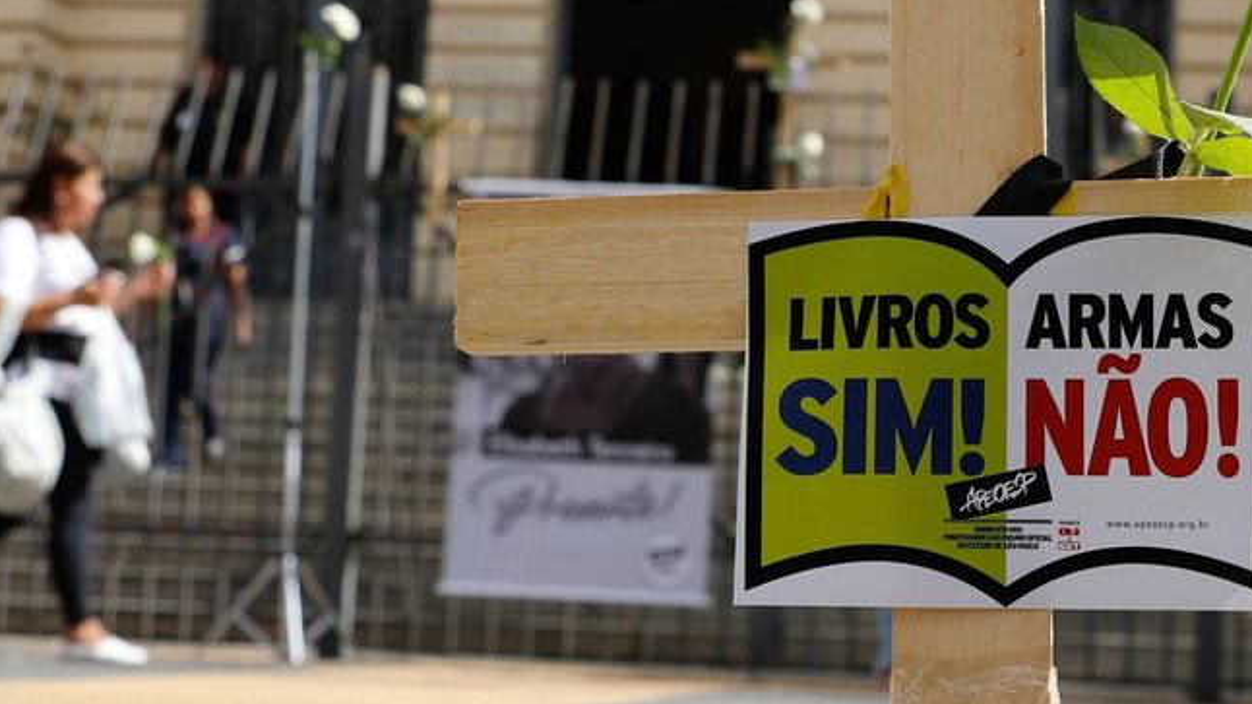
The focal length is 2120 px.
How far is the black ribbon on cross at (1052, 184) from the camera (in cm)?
210.5
